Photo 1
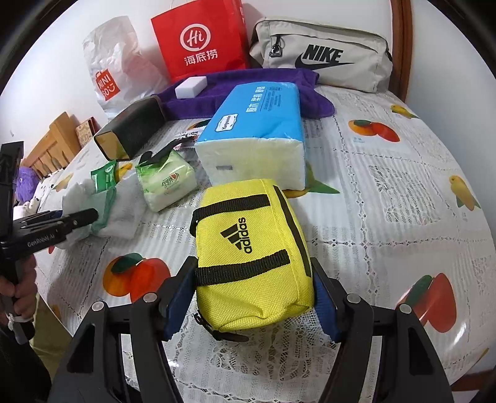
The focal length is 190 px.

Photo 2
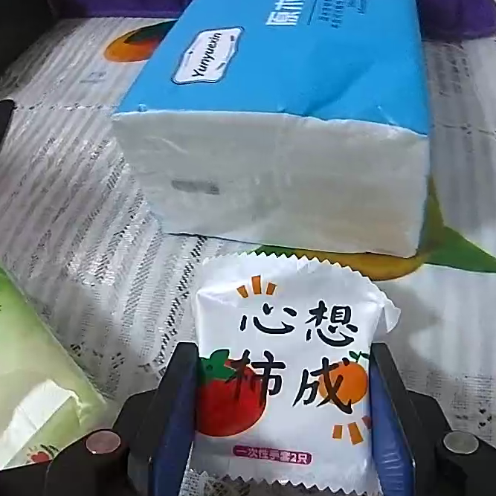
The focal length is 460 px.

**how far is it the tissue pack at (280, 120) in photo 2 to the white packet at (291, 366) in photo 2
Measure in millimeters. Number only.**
61

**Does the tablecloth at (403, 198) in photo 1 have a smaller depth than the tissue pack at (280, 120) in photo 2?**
no

